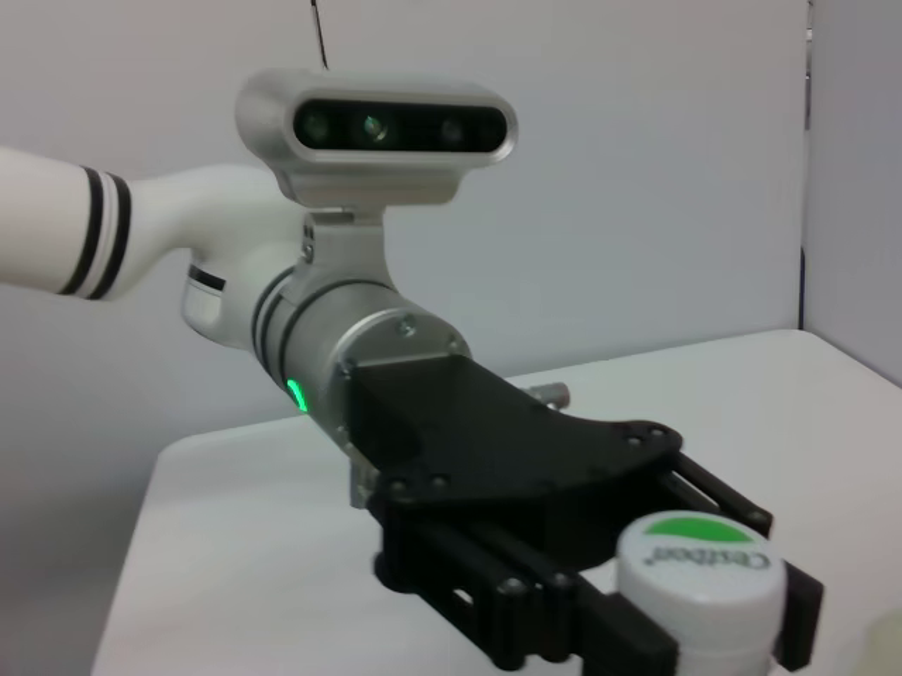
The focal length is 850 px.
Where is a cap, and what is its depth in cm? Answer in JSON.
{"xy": [701, 565], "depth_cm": 15.2}
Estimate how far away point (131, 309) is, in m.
0.71
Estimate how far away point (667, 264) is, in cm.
78.2
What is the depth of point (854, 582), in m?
0.49
